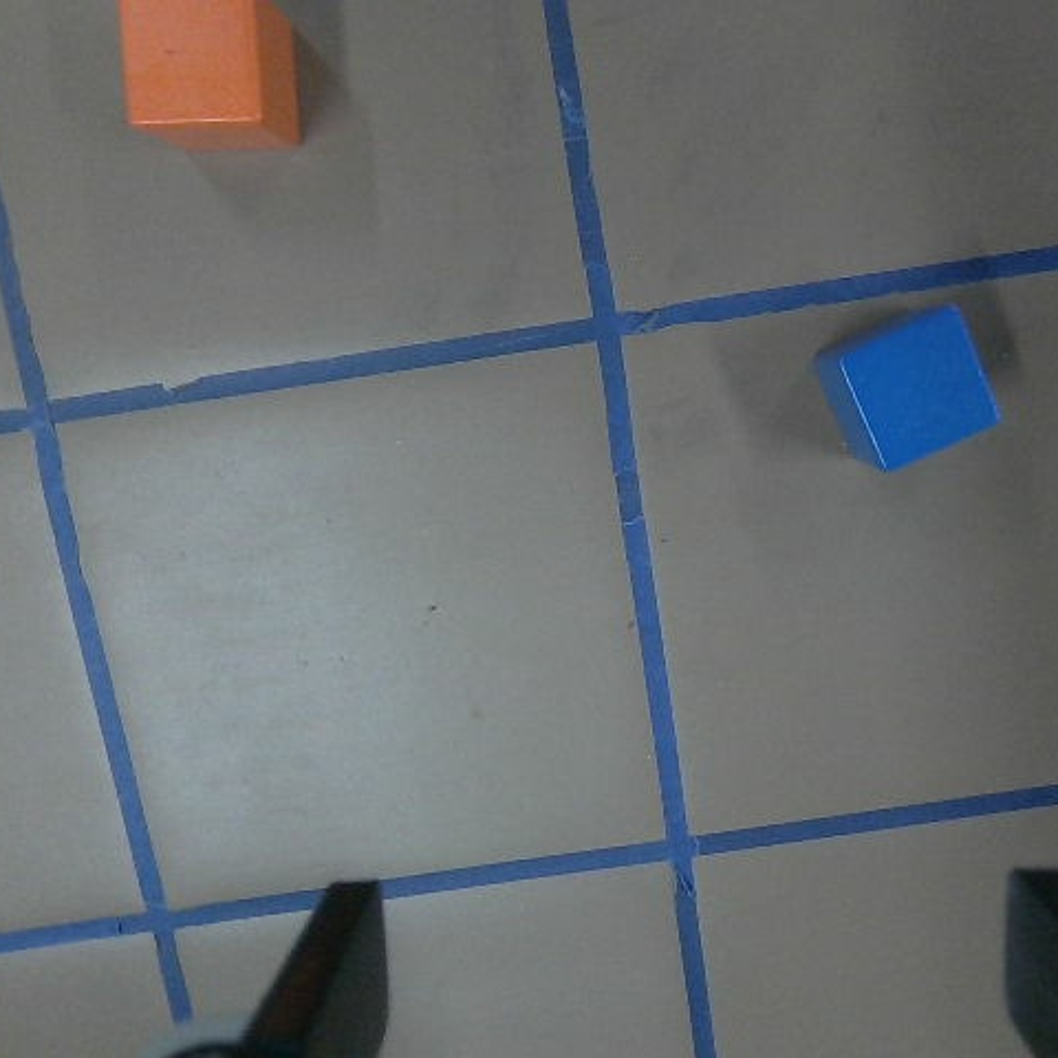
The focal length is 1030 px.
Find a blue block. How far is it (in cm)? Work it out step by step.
Pixel: (909, 395)
Endpoints: (839, 419), (977, 361)
Apparent size = sqrt((977 - 839)^2 + (419 - 361)^2) = 150 px
Physical size ≈ 5.7 cm
Depth = focal length * physical size / apparent size = 1030 * 5.7 / 150 = 39.1 cm
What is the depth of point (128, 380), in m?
0.438
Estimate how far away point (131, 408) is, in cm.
44.0
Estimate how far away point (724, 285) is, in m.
0.432
